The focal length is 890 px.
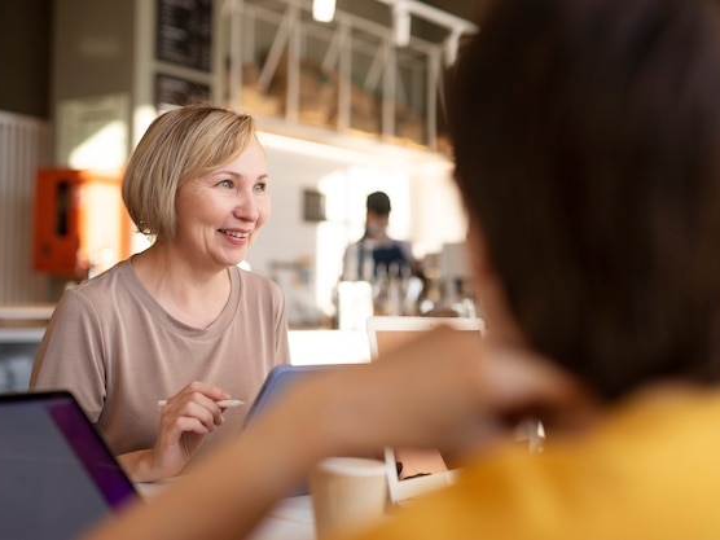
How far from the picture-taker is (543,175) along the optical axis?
1.33 feet

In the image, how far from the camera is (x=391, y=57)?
870cm

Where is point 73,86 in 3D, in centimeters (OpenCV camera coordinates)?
(-202, -129, 620)

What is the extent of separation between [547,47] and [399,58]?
9.05m

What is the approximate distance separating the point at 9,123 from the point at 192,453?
5.75m

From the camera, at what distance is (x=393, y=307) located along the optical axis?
13.0 feet

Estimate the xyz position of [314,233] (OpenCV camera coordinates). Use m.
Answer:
(-0.41, -0.32, 7.82)

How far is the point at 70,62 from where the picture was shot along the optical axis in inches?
245

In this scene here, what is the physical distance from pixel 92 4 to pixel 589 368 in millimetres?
6253

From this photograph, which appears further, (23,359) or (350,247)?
(350,247)

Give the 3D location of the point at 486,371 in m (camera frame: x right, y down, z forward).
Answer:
(0.06, 0.05, 0.42)

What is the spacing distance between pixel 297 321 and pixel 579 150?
23.0 feet

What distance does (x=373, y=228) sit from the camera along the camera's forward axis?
5.92 m

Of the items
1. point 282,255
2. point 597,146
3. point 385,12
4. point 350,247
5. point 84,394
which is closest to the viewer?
point 597,146

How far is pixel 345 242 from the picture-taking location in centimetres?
822

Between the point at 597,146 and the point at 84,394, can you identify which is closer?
the point at 597,146

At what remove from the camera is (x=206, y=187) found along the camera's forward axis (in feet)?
6.28

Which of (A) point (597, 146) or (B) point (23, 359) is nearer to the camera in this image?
(A) point (597, 146)

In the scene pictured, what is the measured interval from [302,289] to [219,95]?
1910mm

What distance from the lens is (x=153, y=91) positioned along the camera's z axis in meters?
5.87

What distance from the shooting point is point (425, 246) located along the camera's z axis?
924 cm

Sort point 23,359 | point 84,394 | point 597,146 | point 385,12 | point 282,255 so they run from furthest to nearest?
point 385,12 → point 282,255 → point 23,359 → point 84,394 → point 597,146

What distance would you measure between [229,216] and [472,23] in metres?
1.54
